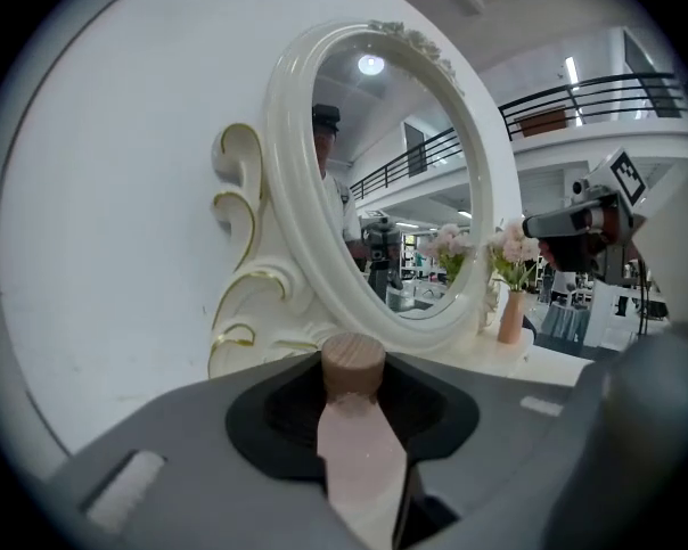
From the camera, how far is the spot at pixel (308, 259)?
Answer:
around 6.1 inches
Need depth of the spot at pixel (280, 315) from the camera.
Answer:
around 6.5 inches
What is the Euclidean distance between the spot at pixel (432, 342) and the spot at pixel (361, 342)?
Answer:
around 8.6 inches
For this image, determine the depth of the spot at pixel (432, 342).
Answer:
around 9.9 inches
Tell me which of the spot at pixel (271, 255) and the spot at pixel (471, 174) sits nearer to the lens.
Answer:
the spot at pixel (271, 255)
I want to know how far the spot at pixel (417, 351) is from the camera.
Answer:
around 9.3 inches
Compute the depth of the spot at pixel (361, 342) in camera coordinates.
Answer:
around 3.8 inches
